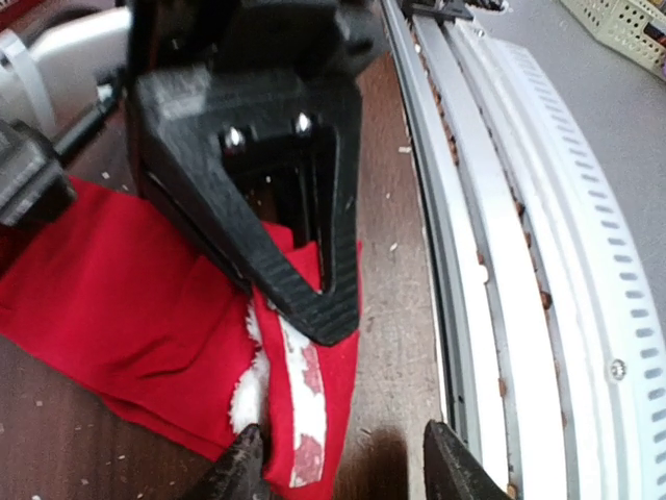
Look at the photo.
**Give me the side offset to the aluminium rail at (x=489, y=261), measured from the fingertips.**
6.3 cm to the right.

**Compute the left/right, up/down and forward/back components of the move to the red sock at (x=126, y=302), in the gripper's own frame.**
8.1 cm to the left, then 2.5 cm up, then 3.1 cm forward.

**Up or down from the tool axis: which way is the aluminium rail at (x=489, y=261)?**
Up.

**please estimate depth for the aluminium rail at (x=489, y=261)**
14.6 cm.

